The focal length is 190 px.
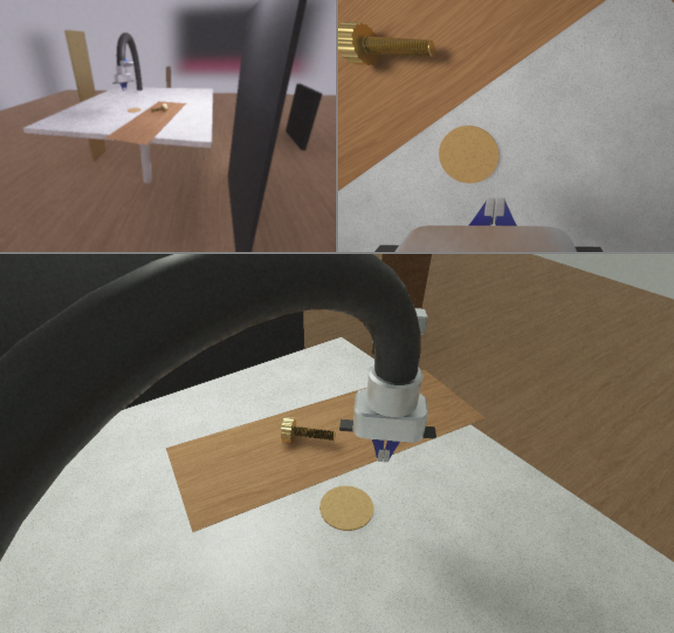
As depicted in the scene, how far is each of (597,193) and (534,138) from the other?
0.134 meters

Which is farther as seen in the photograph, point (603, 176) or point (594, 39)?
point (603, 176)

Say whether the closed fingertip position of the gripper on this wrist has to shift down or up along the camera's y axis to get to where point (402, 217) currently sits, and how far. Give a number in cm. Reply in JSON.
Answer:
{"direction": "down", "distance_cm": 7.9}

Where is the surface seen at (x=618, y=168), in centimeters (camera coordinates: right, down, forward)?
(17.0, 6.5, 28.4)

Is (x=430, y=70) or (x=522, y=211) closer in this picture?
(x=430, y=70)

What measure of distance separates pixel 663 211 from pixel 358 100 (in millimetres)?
488

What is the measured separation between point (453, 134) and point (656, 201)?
12.91 inches

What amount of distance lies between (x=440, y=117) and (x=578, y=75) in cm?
20.3

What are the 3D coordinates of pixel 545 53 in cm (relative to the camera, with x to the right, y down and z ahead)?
(5.4, -9.8, 25.5)

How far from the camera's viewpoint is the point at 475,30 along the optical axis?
249 millimetres

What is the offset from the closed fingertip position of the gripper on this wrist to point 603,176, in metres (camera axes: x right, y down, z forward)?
(0.157, 0.011, 0.123)

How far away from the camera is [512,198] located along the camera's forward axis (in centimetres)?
29.3

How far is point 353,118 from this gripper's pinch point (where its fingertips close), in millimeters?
247

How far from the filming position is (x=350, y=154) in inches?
10.99

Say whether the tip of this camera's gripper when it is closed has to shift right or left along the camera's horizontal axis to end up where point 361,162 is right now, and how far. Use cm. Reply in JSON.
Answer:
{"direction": "left", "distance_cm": 20.8}

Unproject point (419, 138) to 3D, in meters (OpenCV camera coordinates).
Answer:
(-0.127, 0.018, 0.276)

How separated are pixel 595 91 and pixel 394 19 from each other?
0.939ft

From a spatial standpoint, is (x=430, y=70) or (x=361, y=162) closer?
(x=430, y=70)

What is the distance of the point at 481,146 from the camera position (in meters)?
0.274

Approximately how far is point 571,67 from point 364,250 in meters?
0.433

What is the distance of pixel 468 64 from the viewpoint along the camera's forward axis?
257 mm

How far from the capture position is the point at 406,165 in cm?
28.3

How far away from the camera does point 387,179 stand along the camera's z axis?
0.943ft

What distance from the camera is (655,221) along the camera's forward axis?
0.983 feet

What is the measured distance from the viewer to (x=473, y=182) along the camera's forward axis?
284mm
